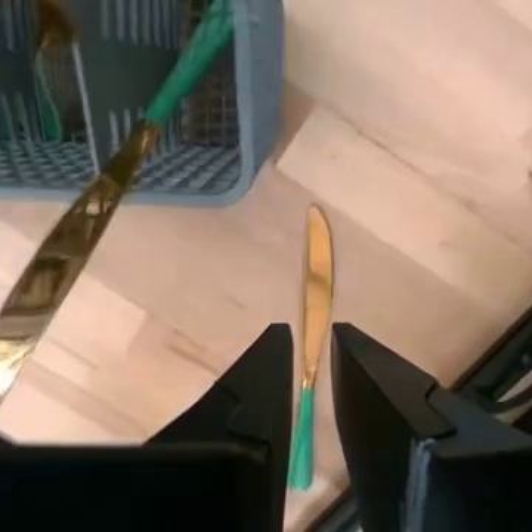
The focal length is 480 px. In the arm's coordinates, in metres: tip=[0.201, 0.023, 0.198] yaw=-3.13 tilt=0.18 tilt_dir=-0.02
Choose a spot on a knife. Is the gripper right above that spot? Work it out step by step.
Knife: at (312, 318)
Where the gripper would land: (348, 180)
Offset right in the picture ≈ -0.019 m
Offset up in the picture ≈ -0.097 m
Picture right, in the arm's axes = (cos(yaw), sin(yaw)) = (cos(-3.13), sin(-3.13)) = (-1.000, -0.012)
Picture up, in the arm's axes = (-sin(yaw), cos(yaw)) = (0.012, -1.000)
Move = offset right × picture right + offset up × picture up = -0.019 × (-1.000, -0.012) + (-0.097) × (0.012, -1.000) = (0.018, 0.097) m
New position = tip + move = (0.201, 0.023) + (0.018, 0.097) = (0.219, 0.120) m
Length of the move = √(0.018² + 0.097²) = 0.099 m
Lined up (within 0.02 m)? 0.099 ≥ 0.02, so no
